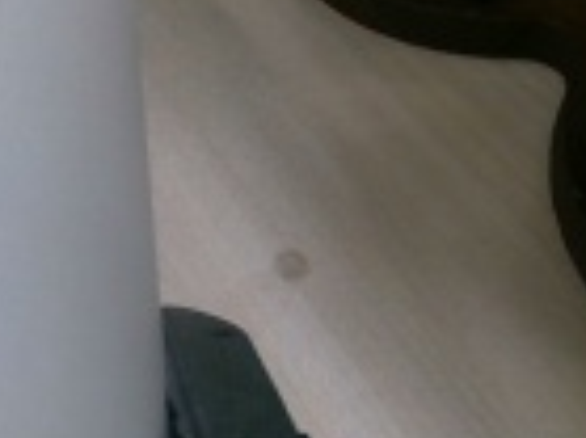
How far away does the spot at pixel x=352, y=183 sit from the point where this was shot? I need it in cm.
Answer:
18.5cm
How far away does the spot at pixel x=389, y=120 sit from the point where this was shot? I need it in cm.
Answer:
19.4cm
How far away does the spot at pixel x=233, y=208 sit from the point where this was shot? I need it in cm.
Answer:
18.2cm
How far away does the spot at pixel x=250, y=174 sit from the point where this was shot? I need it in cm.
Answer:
18.6cm
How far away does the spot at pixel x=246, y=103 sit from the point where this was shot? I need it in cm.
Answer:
19.5cm
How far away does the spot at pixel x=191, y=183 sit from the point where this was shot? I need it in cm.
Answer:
18.4cm
